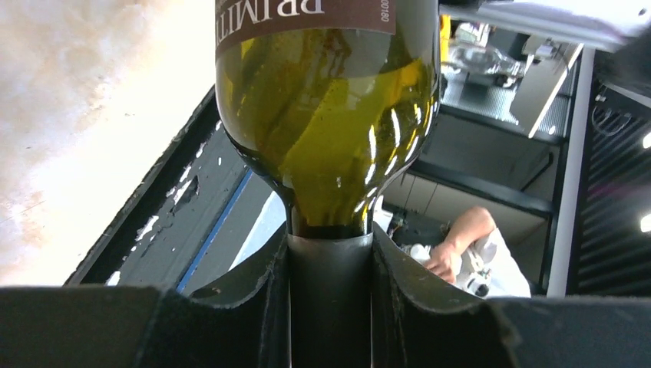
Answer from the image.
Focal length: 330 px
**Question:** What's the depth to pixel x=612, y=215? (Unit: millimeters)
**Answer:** Depth: 3505 millimeters.

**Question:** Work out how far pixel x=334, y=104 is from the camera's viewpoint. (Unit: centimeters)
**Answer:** 8.4 centimeters, roughly.

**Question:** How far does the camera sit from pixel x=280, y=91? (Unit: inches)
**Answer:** 3.3 inches, roughly.

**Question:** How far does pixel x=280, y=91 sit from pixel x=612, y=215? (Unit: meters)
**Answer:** Estimated: 4.584 meters.

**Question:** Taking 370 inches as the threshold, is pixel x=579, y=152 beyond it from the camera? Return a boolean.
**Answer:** false

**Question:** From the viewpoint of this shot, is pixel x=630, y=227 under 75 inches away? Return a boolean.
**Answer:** false

